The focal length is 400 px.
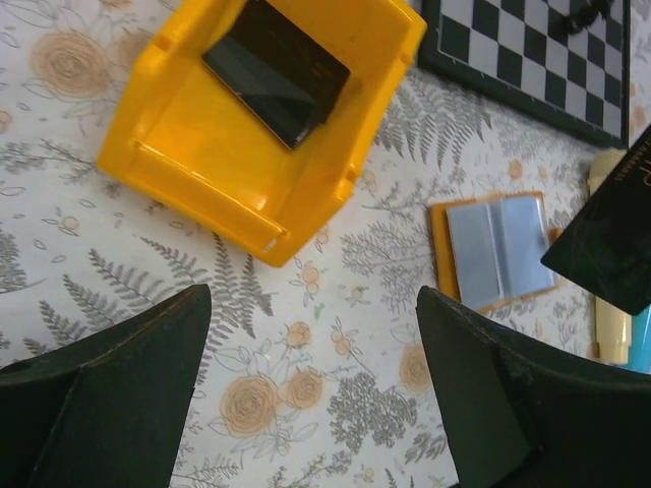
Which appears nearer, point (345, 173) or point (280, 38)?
point (345, 173)

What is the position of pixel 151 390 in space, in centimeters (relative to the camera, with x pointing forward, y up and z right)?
(9.8, -3.5, -4.1)

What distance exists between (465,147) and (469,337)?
31.5 cm

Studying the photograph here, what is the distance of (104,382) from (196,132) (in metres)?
0.214

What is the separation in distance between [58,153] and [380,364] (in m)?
0.264

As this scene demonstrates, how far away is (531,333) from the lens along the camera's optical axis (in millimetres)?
403

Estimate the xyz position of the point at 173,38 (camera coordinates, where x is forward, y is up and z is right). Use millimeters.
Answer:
(182, 97, -67)

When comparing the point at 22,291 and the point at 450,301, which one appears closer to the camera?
the point at 450,301

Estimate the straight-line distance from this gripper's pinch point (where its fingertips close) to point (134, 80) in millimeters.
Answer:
129

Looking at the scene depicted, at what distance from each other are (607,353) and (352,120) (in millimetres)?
404

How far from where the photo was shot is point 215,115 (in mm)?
266

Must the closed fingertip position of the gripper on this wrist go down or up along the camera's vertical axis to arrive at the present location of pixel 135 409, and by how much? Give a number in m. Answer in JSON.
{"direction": "down", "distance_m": 0.019}

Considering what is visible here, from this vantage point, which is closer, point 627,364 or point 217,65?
point 217,65

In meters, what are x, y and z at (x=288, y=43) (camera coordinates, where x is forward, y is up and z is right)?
(0.286, 0.147, -0.021)

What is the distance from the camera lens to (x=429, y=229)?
1.145 ft

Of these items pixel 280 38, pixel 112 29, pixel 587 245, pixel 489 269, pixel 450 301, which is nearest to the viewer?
pixel 450 301

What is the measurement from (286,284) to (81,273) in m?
0.128

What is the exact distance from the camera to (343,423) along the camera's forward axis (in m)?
0.299

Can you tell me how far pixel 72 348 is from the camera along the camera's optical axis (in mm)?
86

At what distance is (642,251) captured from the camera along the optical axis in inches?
7.55

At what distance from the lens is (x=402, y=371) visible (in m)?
0.327

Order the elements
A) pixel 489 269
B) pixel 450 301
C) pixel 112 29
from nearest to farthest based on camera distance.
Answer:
pixel 450 301
pixel 112 29
pixel 489 269

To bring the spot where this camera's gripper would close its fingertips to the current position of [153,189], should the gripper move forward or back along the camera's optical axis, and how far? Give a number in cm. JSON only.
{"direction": "forward", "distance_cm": 6.9}

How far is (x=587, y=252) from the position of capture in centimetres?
20.6

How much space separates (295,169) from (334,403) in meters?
0.176

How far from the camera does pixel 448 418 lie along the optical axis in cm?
11.6

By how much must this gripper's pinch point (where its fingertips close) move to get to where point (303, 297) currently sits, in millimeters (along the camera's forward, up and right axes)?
(142, -18, -9)
